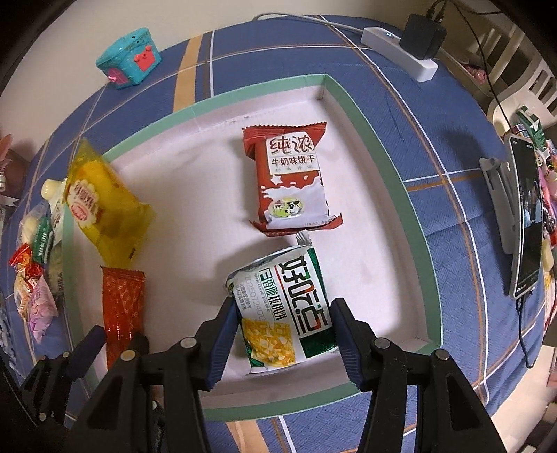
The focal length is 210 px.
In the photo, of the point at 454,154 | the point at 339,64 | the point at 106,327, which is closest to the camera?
the point at 106,327

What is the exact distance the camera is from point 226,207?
5.95 inches

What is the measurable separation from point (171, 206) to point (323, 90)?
16.8cm

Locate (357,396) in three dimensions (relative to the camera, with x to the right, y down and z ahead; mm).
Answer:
(55, 111, 121)

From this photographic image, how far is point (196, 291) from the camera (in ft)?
0.463

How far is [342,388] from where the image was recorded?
10.7cm

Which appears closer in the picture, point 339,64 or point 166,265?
point 166,265

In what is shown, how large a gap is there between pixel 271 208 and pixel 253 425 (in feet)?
0.530

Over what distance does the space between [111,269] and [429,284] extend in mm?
238

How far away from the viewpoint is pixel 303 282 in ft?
0.360

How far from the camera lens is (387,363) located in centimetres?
6.0

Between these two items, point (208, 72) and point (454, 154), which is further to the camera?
point (208, 72)

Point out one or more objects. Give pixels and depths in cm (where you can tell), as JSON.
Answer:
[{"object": "red milk-biscuit packet", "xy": [290, 177], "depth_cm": 12.5}, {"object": "yellow packet", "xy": [101, 212], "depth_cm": 11.6}, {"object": "stand", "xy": [500, 203]}, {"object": "teal toy box", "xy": [128, 59]}]

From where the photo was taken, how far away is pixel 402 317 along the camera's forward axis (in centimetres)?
13.0

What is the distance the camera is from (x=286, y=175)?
125mm

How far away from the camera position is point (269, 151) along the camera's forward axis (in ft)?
0.424

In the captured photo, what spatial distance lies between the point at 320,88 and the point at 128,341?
10.63 inches

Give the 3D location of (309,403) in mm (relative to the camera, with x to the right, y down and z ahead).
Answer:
(16, 94, 100)
